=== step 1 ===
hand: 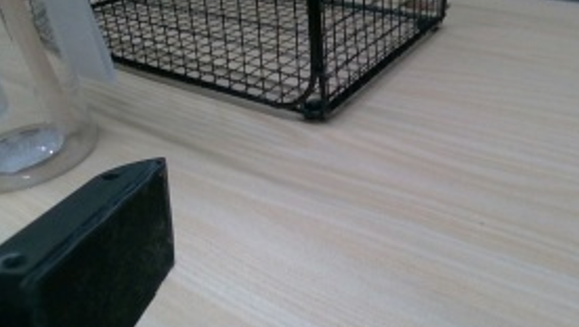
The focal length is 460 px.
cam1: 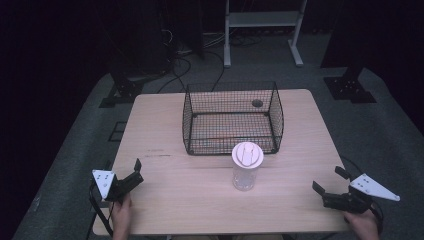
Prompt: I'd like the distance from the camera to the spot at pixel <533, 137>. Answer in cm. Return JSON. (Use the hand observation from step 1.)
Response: {"estimate_cm": 24.8}

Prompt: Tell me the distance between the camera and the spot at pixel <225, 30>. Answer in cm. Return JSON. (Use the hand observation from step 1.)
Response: {"estimate_cm": 40.1}

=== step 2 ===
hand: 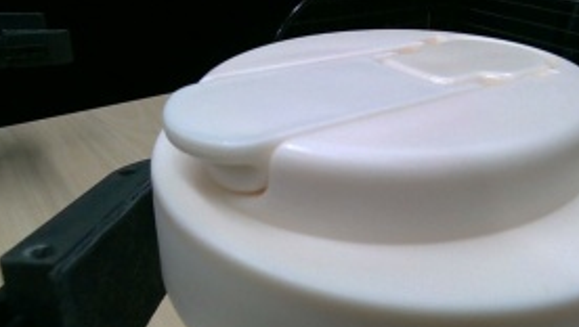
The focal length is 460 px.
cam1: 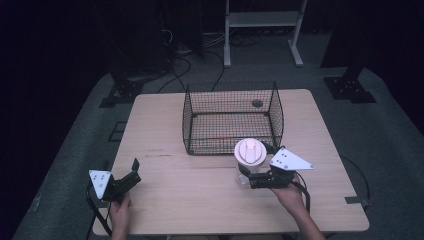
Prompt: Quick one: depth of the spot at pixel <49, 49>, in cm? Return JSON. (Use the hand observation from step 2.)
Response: {"estimate_cm": 34.8}

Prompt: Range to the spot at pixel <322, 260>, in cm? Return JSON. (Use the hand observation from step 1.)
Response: {"estimate_cm": 19.0}

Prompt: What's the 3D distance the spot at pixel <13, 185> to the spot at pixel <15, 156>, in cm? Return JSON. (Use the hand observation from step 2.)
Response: {"estimate_cm": 5.0}

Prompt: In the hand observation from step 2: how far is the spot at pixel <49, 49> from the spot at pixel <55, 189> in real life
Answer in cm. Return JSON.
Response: {"estimate_cm": 10.9}

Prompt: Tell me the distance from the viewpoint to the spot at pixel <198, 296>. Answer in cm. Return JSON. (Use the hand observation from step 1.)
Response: {"estimate_cm": 18.2}

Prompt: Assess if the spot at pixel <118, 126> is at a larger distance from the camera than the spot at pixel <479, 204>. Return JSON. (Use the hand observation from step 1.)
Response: {"estimate": true}

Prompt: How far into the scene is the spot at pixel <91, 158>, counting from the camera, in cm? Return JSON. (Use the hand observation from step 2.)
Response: {"estimate_cm": 42.6}

